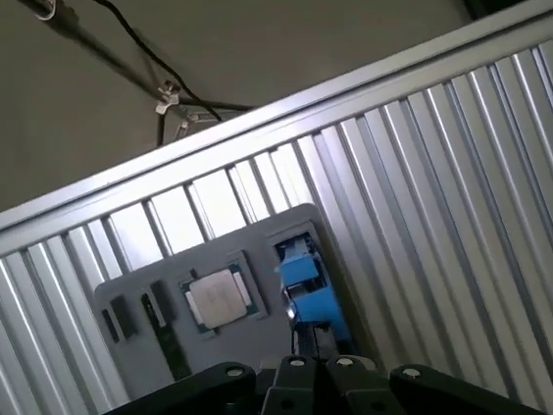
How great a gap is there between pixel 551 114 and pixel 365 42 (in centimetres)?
90.2

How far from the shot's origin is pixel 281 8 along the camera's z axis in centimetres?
114.5

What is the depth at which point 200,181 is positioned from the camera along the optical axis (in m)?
0.335

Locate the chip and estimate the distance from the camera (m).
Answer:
(220, 294), 0.314 m

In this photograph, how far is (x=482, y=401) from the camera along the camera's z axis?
82 mm

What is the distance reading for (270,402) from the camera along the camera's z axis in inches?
3.25

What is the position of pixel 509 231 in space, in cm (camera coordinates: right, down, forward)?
(20.0, 2.0, 32.8)

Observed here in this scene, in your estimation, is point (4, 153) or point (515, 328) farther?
point (4, 153)

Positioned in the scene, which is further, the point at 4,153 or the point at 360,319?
the point at 4,153

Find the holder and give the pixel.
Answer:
[251, 235]

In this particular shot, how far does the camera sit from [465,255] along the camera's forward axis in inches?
12.99

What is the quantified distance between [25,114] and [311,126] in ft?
3.848

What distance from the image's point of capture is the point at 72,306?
0.339 meters

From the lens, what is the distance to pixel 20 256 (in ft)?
1.112

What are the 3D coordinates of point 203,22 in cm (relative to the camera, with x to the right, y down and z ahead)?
(-21.3, -54.1, 114.8)

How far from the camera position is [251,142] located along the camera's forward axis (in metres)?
0.334

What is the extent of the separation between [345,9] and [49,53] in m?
0.887

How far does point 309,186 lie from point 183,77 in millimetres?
944

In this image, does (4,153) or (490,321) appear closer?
(490,321)
